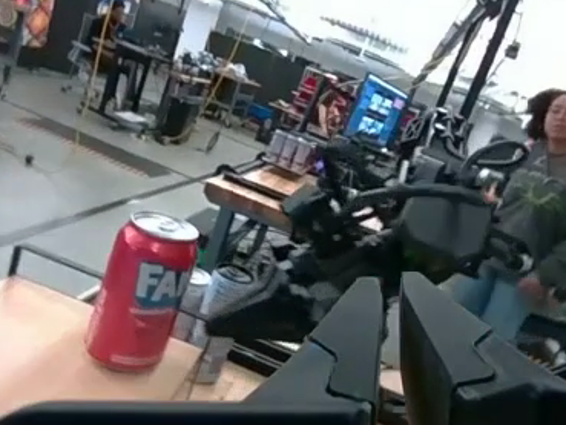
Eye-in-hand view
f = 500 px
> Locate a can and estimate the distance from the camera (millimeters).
[141, 290], 384mm
